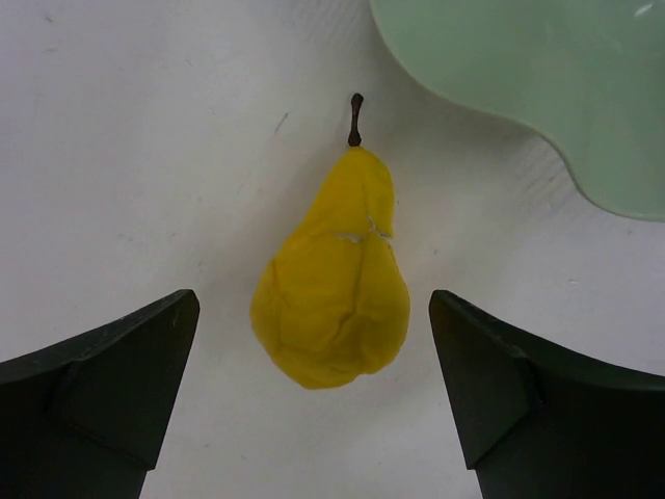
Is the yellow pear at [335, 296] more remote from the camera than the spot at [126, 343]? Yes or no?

Yes.

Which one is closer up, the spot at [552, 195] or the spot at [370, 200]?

It's the spot at [370, 200].

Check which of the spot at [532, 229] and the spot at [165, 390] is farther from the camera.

The spot at [532, 229], it's more distant.

